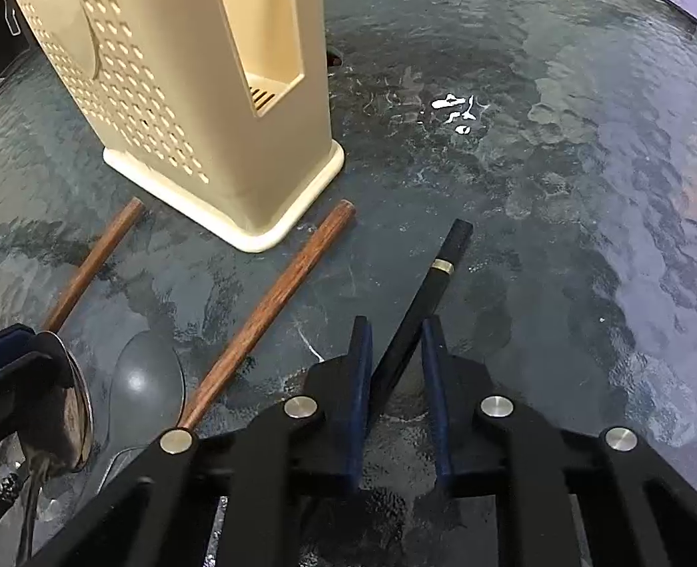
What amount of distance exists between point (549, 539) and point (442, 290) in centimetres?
10.2

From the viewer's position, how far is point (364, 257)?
15.4 centimetres

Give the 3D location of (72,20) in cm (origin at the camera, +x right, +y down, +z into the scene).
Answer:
(-8.9, -7.5, 8.6)

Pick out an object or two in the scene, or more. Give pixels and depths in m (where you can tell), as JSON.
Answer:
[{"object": "cream perforated utensil holder", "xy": [162, 26], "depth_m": 0.072}, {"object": "black chopstick", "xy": [442, 273], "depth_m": 0.145}, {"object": "grey spoon", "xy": [148, 379], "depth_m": 0.140}, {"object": "metal spoon", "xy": [75, 413], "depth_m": 0.126}, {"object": "round glass table", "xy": [628, 159]}]

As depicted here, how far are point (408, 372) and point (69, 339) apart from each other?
144mm

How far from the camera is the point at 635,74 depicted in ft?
0.632

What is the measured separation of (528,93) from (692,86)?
0.471 ft

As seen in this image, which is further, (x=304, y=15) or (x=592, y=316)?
(x=592, y=316)

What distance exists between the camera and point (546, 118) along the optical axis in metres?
0.179

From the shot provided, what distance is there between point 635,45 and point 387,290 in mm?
268

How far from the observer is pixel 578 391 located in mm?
120

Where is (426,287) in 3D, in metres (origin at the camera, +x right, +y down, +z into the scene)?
(0.027, 0.001, 0.144)

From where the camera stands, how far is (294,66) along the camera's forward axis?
118 millimetres

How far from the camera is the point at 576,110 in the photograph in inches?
7.06

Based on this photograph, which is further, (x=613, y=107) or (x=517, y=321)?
(x=613, y=107)

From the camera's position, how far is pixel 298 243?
159mm

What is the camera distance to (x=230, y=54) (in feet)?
0.295

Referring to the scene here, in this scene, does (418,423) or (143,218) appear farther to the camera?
(143,218)
